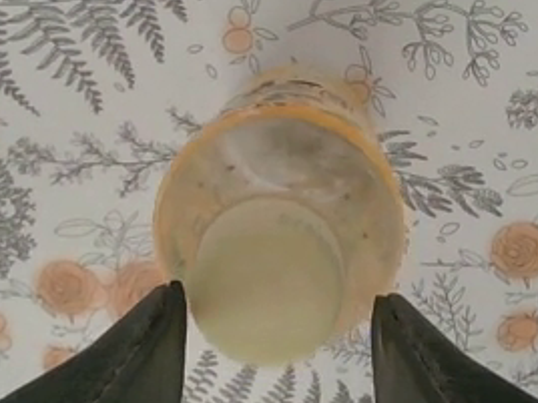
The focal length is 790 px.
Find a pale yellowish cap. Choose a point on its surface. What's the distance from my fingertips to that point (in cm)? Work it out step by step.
Where the fingertips would meet: at (277, 305), depth ~ 14.9 cm
Pale yellowish cap: at (267, 277), depth ~ 15.4 cm
Ahead = object depth - fingertip depth = 15.4 - 14.9 = 0.5 cm
Right of the fingertips ~ -0.2 cm
Down from the fingertips ~ -0.5 cm
Distance = sqrt(ahead**2 + right**2 + down**2) = sqrt(0.5**2 + (-0.2)**2 + (-0.5)**2) = 0.7 cm
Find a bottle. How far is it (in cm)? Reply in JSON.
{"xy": [280, 231], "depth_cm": 15.4}
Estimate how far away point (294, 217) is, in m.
0.15
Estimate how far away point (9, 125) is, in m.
0.37
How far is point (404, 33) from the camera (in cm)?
34.5
